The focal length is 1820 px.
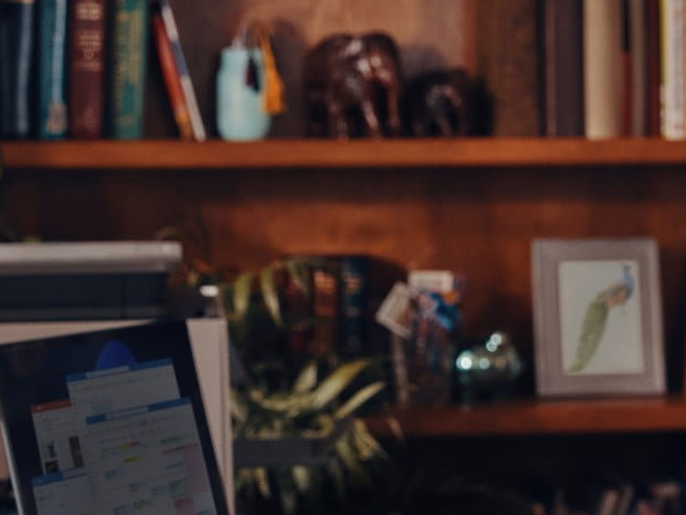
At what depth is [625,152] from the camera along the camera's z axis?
2563mm

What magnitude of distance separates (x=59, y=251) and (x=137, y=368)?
436 millimetres

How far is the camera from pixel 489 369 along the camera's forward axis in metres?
2.66

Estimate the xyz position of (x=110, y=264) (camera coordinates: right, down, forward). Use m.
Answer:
(-0.22, 0.01, 1.86)

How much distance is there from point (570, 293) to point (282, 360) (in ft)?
1.49

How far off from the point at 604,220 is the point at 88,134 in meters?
0.80

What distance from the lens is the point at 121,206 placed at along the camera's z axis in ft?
9.36

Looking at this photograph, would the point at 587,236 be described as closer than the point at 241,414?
No

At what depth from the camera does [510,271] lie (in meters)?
2.86

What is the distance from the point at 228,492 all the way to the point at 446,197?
132cm

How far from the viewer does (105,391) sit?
4.62 feet

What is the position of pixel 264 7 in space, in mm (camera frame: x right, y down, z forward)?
(-114, -378, 2834)

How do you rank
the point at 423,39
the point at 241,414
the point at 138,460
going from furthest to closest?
the point at 423,39 > the point at 241,414 > the point at 138,460

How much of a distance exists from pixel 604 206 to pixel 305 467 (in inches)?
28.8

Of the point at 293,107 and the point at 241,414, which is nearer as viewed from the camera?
the point at 241,414

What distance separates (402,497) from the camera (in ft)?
8.07

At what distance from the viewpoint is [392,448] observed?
2.62m

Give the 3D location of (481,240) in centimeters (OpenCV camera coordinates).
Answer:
(22, -3, 286)

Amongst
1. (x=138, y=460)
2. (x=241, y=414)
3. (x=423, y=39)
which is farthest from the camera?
(x=423, y=39)

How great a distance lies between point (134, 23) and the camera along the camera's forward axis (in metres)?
2.67

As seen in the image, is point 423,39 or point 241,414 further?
point 423,39

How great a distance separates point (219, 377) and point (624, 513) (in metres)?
1.04

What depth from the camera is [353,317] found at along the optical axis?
106 inches
